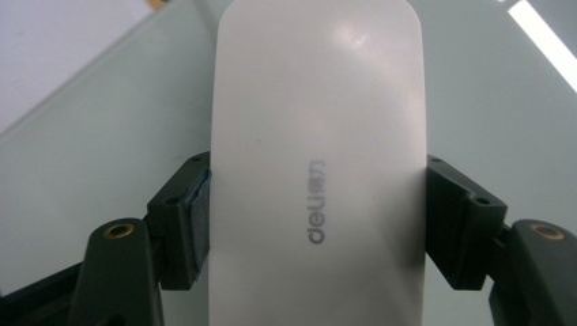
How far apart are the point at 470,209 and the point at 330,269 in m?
0.040

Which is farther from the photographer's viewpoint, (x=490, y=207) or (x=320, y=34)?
(x=320, y=34)

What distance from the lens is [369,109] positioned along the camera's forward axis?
0.289 feet

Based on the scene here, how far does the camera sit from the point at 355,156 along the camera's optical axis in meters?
0.087

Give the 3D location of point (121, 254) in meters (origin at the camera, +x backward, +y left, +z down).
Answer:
(-0.059, 0.033, 0.018)

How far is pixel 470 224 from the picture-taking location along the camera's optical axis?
71 millimetres

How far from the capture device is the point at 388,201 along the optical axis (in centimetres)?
8.6

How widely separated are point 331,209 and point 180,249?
0.042 metres

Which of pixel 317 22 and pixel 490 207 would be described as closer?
pixel 490 207

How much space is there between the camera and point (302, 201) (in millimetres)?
86

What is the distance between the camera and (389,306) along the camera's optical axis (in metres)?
0.084

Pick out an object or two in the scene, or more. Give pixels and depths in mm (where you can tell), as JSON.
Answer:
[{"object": "board", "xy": [491, 102]}, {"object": "eraser", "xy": [316, 114], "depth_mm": 88}]

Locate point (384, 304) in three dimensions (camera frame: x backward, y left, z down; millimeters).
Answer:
(-84, -28, 41)

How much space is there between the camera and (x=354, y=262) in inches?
3.33

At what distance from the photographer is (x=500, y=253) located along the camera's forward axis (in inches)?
2.65

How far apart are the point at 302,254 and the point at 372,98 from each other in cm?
5.0

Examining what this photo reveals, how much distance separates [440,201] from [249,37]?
0.074 meters

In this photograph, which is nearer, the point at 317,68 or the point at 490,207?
the point at 490,207
